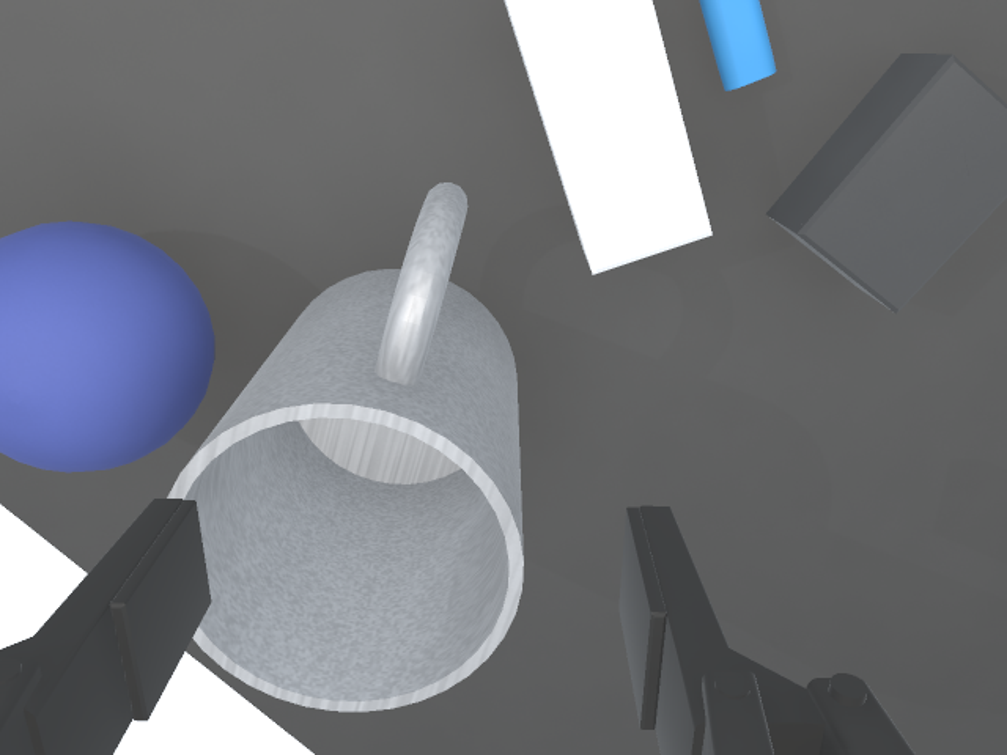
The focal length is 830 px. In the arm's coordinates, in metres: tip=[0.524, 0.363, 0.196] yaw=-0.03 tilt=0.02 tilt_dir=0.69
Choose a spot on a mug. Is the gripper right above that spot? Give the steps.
Mug: at (367, 510)
Where the gripper would land: (448, 357)
Error right in the picture ≈ -0.025 m
Error up in the picture ≈ -0.044 m
Picture right, in the arm's axes = (cos(yaw), sin(yaw)) = (cos(-0.03), sin(-0.03)) = (1.000, -0.030)
Picture up, in the arm's axes = (-sin(yaw), cos(yaw)) = (0.030, 1.000)
Move = error right * picture right + error up * picture up = -0.025 * (1.000, -0.030) + (-0.044) * (0.030, 1.000) = (-0.026, -0.043) m
Goal = tip + move = (0.524, 0.363) + (-0.026, -0.043) = (0.498, 0.320) m
Distance to move = sqrt((-0.026)^2 + (-0.043)^2) = 0.050 m
Lined up (within 0.02 m)? 0.050 >= 0.02, so no
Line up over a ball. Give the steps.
Ball: at (96, 346)
Where the gripper would land: (448, 357)
Error right in the picture ≈ -0.080 m
Error up in the picture ≈ 0.023 m
Picture right, in the arm's axes = (cos(yaw), sin(yaw)) = (cos(-0.03), sin(-0.03)) = (1.000, -0.030)
Picture up, in the arm's axes = (-sin(yaw), cos(yaw)) = (0.030, 1.000)
Move = error right * picture right + error up * picture up = -0.080 * (1.000, -0.030) + 0.023 * (0.030, 1.000) = (-0.079, 0.025) m
Goal = tip + move = (0.524, 0.363) + (-0.079, 0.025) = (0.445, 0.388) m
Distance to move = sqrt((-0.079)^2 + 0.025^2) = 0.083 m
Lined up before moving (within 0.02 m)? 0.083 >= 0.02, so no
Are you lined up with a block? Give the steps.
Block: at (612, 125)
Where the gripper would land: (448, 357)
Error right in the picture ≈ 0.043 m
Error up in the picture ≈ 0.073 m
Picture right, in the arm's axes = (cos(yaw), sin(yaw)) = (cos(-0.03), sin(-0.03)) = (1.000, -0.030)
Picture up, in the arm's axes = (-sin(yaw), cos(yaw)) = (0.030, 1.000)
Move = error right * picture right + error up * picture up = 0.043 * (1.000, -0.030) + 0.073 * (0.030, 1.000) = (0.045, 0.072) m
Goal = tip + move = (0.524, 0.363) + (0.045, 0.072) = (0.569, 0.435) m
Distance to move = sqrt(0.045^2 + 0.072^2) = 0.085 m
Lined up (within 0.02 m)? 0.085 >= 0.02, so no
